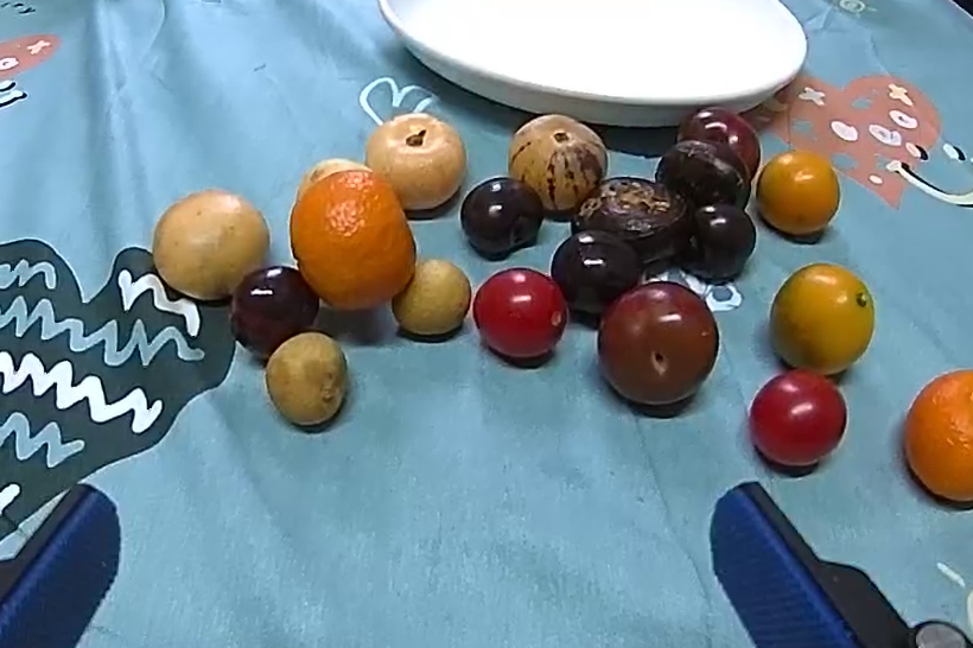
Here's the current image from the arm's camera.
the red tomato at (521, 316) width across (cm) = 3.1
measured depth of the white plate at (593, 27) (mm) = 429
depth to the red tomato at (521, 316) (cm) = 23.8
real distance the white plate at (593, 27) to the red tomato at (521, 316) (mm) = 267
